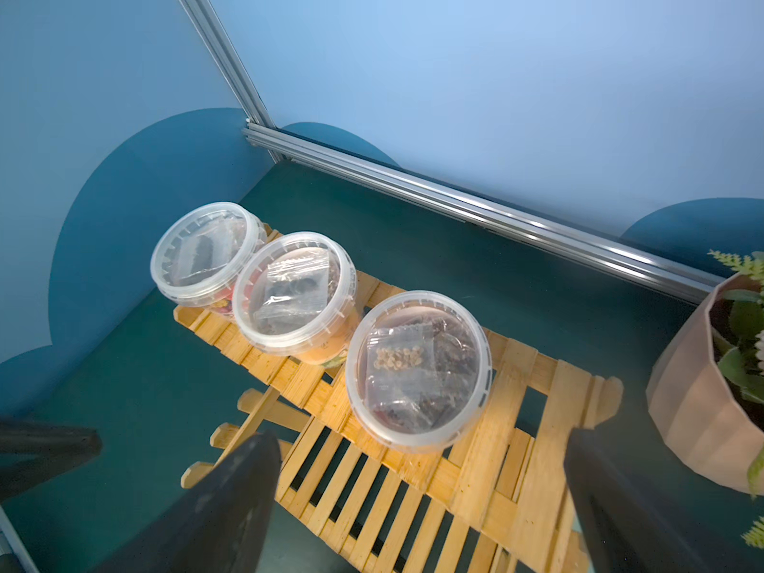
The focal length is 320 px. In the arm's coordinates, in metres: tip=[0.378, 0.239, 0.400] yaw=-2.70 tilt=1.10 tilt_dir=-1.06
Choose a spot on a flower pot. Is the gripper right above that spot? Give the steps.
Flower pot: pixel (694, 397)
Where the gripper would land: (444, 486)
Error right in the image ~ 0.240 m
Error up in the image ~ 0.080 m
Image right, in the arm's axes = (cos(yaw), sin(yaw)) = (cos(-2.70), sin(-2.70)) = (-0.904, -0.427)
Image up, in the arm's axes = (-sin(yaw), cos(yaw)) = (0.427, -0.904)
Move = error right * image right + error up * image up = 0.240 * (-0.904, -0.427) + 0.080 * (0.427, -0.904) = (-0.183, -0.175) m
Goal = tip + move = (0.378, 0.239) + (-0.183, -0.175) = (0.195, 0.064) m
Length of the move = sqrt((-0.183)**2 + (-0.175)**2) = 0.253 m
Lined up (within 0.02 m)? 0.253 >= 0.02, so no
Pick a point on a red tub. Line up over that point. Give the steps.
Red tub: pixel (417, 369)
Where the gripper would land: (444, 486)
Error right in the image ~ -0.006 m
Error up in the image ~ 0.038 m
Image right, in the arm's axes = (cos(yaw), sin(yaw)) = (cos(-2.70), sin(-2.70)) = (-0.904, -0.427)
Image up, in the arm's axes = (-sin(yaw), cos(yaw)) = (0.427, -0.904)
Move = error right * image right + error up * image up = -0.006 * (-0.904, -0.427) + 0.038 * (0.427, -0.904) = (0.022, -0.032) m
Goal = tip + move = (0.378, 0.239) + (0.022, -0.032) = (0.400, 0.207) m
Length of the move = sqrt(0.022**2 + (-0.032)**2) = 0.039 m
Lined up before the move (within 0.02 m)? 0.039 >= 0.02, so no
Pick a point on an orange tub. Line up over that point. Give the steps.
Orange tub: pixel (297, 293)
Where the gripper would land: (444, 486)
Error right in the image ~ -0.077 m
Error up in the image ~ 0.083 m
Image right, in the arm's axes = (cos(yaw), sin(yaw)) = (cos(-2.70), sin(-2.70)) = (-0.904, -0.427)
Image up, in the arm's axes = (-sin(yaw), cos(yaw)) = (0.427, -0.904)
Move = error right * image right + error up * image up = -0.077 * (-0.904, -0.427) + 0.083 * (0.427, -0.904) = (0.105, -0.042) m
Goal = tip + move = (0.378, 0.239) + (0.105, -0.042) = (0.483, 0.197) m
Length of the move = sqrt(0.105**2 + (-0.042)**2) = 0.113 m
Lined up before the move (within 0.02 m)? 0.113 >= 0.02, so no
